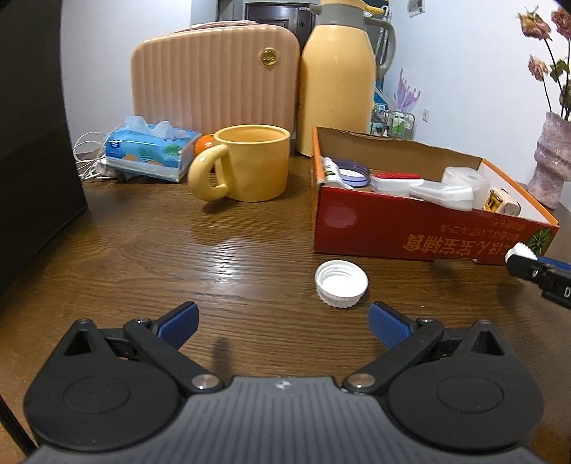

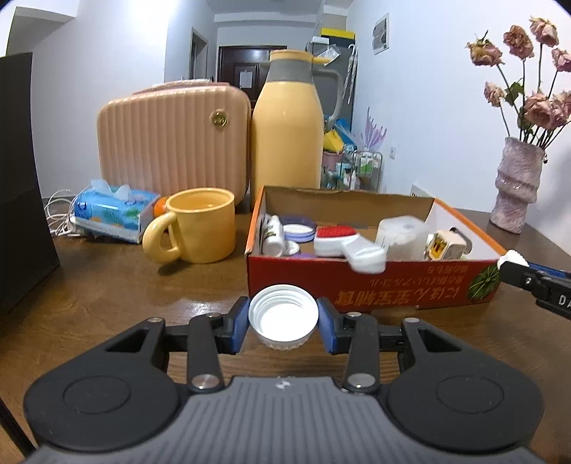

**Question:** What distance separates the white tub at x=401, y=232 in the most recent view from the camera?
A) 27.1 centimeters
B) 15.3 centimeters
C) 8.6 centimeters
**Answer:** A)

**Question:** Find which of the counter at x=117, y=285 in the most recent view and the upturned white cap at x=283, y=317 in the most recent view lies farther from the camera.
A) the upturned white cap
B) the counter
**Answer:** B)

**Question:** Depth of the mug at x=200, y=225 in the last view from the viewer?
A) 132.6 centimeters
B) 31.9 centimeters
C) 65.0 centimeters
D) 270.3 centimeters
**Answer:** B)

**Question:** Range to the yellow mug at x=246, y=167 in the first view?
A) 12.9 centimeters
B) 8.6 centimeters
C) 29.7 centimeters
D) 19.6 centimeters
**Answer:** C)

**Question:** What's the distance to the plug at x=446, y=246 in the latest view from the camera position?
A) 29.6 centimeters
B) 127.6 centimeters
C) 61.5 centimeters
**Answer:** A)

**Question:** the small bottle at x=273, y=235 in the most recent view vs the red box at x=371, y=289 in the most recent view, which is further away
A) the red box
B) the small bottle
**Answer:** B)

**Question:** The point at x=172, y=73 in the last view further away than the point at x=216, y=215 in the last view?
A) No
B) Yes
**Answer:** B)

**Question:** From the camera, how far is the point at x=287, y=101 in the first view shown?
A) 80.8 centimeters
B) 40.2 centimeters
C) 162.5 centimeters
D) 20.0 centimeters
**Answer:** B)

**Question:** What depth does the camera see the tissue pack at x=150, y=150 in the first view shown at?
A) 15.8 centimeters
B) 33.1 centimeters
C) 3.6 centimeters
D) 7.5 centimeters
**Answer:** B)

